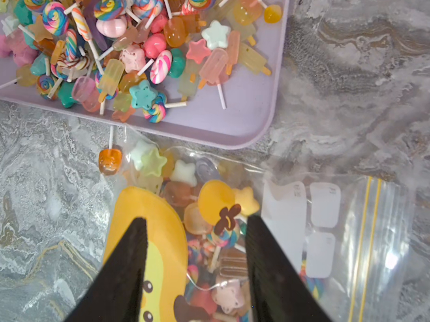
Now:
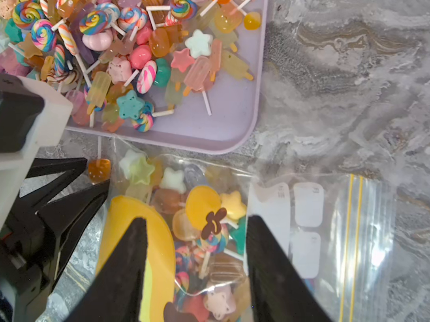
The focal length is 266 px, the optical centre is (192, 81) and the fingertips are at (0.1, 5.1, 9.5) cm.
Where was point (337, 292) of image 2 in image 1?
[347, 292]
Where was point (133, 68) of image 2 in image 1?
[147, 57]
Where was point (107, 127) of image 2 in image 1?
[117, 116]
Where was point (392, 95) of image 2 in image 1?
[413, 97]
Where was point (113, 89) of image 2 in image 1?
[126, 78]
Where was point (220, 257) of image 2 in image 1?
[231, 252]
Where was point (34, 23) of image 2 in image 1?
[46, 5]
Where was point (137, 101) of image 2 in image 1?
[150, 91]
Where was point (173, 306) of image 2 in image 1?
[184, 299]
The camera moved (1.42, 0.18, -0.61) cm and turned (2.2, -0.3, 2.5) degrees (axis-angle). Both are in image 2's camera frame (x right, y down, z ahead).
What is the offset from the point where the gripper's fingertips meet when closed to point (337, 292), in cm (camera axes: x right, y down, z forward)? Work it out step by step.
In image 1: (347, 292)
Lens distortion: small
Without the rotation = (347, 292) rotated by (-2.2, 0.3, -2.5) degrees = (363, 303)
Disparity in x = 363 - 337 = 26 px
Pixels from centre = 363 - 192 = 171 px
Depth = (focal length * move right - pixels from centre * move ahead) / disparity = (266 * 1.42 - 171 * (-0.61)) / 26 = (377.72 - (-104.31)) / 26 = 482.03 / 26 = 18.5 cm
Right of the camera ≈ 10.1 cm
Down from the camera ≈ 13.7 cm
Offset = (right, down, depth) - fingertips = (10.1, 13.7, 18.5) - (0.1, 5.1, 9.5) = (10.0, 8.6, 9.0) cm
Is that point where the fingertips would close? no
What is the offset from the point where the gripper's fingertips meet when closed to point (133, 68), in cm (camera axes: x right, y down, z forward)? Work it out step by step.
In image 1: (147, 57)
Lens distortion: small
Without the rotation = (147, 57) rotated by (-2.2, 0.3, -2.5) degrees = (148, 69)
Disparity in x = 148 - 133 = 15 px
Pixels from centre = 148 - 192 = -44 px
Depth = (focal length * move right - pixels from centre * move ahead) / disparity = (266 * 1.42 - (-44) * (-0.61)) / 15 = (377.72 - 26.84) / 15 = 350.88 / 15 = 23.4 cm
Right of the camera = (x - centre x) * depth / focal length = (133 - 192) * 23.4 / 266 = -5.2 cm
Down from the camera = (y - centre y) * depth / focal length = (68 - 81) * 23.4 / 266 = -1.1 cm
Offset = (right, down, depth) - fingertips = (-5.2, -1.1, 23.4) - (0.1, 5.1, 9.5) = (-5.3, -6.2, 13.9) cm
Is that point where the fingertips would close? no
